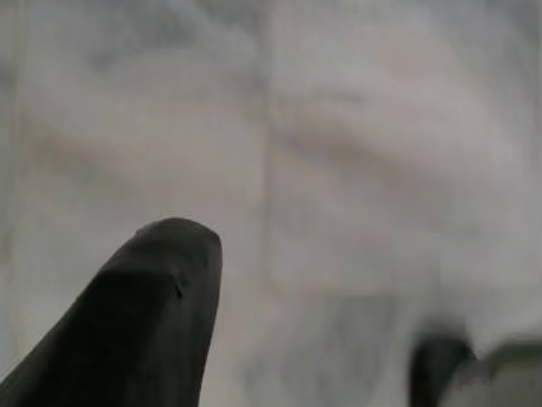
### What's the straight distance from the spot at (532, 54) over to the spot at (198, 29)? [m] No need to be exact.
0.35 metres

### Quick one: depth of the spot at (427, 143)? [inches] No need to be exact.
25 inches

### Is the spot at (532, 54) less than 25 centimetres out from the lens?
no

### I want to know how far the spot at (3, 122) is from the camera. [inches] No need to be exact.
28 inches

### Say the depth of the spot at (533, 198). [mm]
604 millimetres

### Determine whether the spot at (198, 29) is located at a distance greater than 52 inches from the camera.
no

